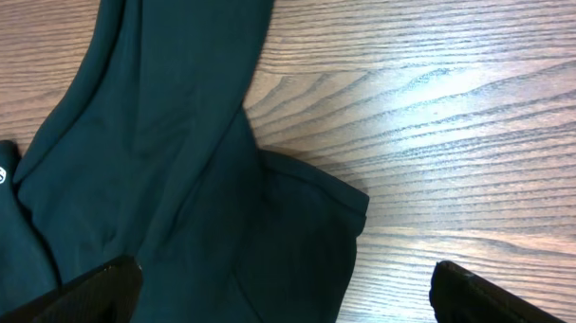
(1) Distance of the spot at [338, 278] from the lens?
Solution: It's 24.3 centimeters away.
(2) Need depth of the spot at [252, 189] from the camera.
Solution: About 24.2 centimeters from the camera.
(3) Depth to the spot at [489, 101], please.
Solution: It's roughly 21.5 centimeters from the lens.
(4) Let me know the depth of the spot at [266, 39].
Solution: It's roughly 24.1 centimeters from the lens.
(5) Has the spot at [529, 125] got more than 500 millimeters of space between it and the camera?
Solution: No.
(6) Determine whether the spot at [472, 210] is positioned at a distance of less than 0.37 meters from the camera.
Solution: Yes.
